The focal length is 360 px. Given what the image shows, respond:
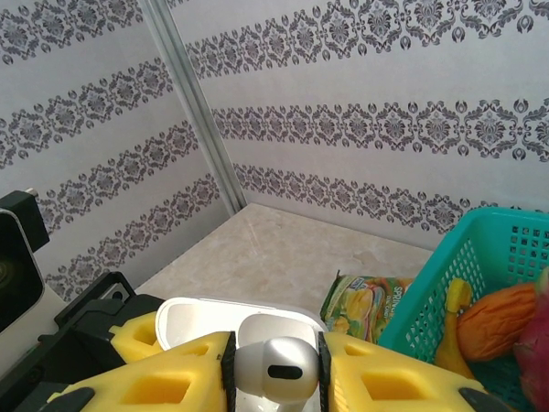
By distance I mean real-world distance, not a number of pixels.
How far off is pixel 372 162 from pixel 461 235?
0.181m

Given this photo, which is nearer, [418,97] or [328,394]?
[328,394]

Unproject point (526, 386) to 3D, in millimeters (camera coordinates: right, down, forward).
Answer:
(221, 158, 307)

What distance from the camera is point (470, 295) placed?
0.391 meters

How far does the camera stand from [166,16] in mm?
703

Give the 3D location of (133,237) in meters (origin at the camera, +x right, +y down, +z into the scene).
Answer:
(-0.298, 0.067, 0.758)

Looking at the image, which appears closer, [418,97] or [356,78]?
[418,97]

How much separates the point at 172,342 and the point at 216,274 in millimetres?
571

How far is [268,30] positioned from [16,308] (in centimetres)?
53.7

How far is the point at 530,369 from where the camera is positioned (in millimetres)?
306

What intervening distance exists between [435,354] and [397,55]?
13.56 inches

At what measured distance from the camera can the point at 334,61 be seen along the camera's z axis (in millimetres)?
504

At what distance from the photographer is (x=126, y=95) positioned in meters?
0.700

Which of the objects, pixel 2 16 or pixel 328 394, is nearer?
pixel 328 394

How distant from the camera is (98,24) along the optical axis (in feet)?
2.116

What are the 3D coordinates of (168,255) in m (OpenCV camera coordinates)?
(-0.242, 0.115, 0.824)

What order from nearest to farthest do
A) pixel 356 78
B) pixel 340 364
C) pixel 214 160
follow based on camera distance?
pixel 340 364 → pixel 356 78 → pixel 214 160

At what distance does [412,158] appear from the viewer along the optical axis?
500 mm

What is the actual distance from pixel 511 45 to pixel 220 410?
419mm

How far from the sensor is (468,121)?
0.419 metres

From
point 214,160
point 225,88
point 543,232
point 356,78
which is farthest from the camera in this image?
point 214,160

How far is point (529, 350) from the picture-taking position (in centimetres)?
31.0

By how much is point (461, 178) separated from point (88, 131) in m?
0.628
